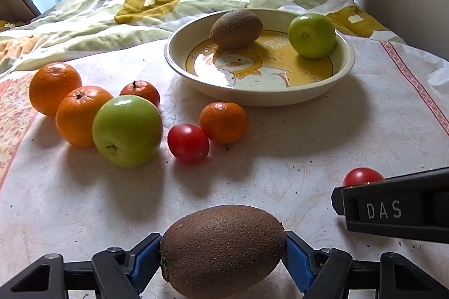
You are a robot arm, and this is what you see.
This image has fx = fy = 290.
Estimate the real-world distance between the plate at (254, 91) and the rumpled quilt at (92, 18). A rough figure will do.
Roughly 0.99 m.
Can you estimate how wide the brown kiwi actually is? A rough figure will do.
Roughly 0.04 m.
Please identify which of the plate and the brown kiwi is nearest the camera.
The brown kiwi.
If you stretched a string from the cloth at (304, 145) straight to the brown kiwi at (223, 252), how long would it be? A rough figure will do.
Roughly 0.14 m.
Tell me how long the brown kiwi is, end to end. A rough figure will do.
Roughly 0.06 m.
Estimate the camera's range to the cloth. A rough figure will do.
Roughly 0.23 m.
